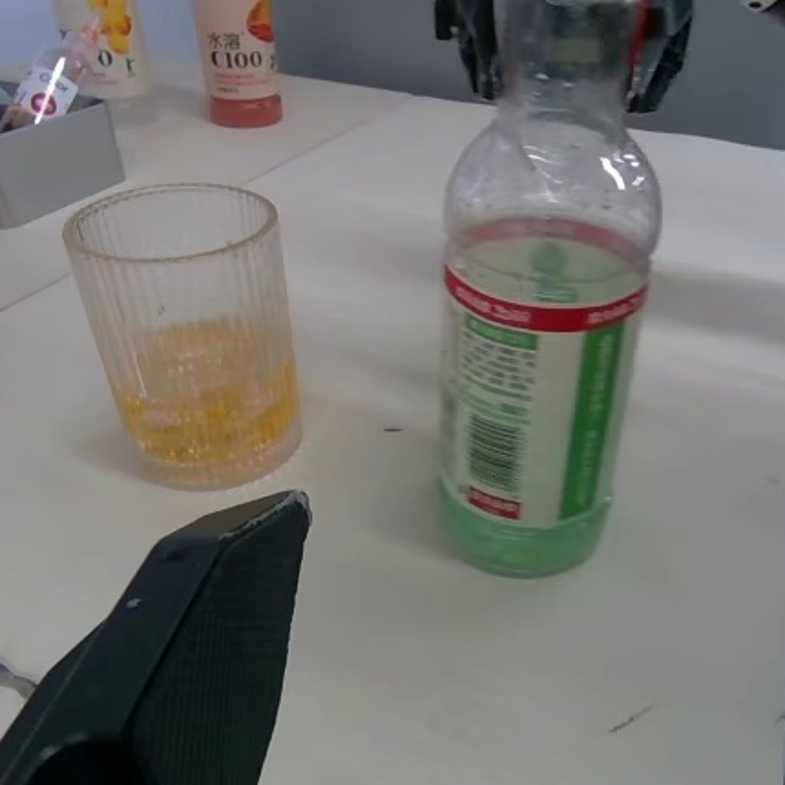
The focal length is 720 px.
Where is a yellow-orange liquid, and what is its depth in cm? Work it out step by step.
Pixel: (214, 406)
Edges: (115, 400), (298, 400)
Apparent size = 298 − 115 = 183 px
True size ≈ 6.4 cm
Distance from the camera = focal length × true size ÷ apparent size = 720 × 6.4 ÷ 183 = 25.2 cm
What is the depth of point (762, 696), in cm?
21.4
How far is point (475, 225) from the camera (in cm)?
19.0
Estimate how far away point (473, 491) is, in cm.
23.3
